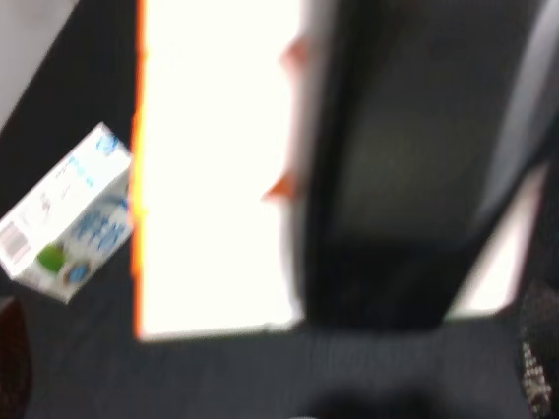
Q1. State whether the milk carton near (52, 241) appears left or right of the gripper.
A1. Left

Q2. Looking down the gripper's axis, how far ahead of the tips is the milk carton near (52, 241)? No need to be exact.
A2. 9 in

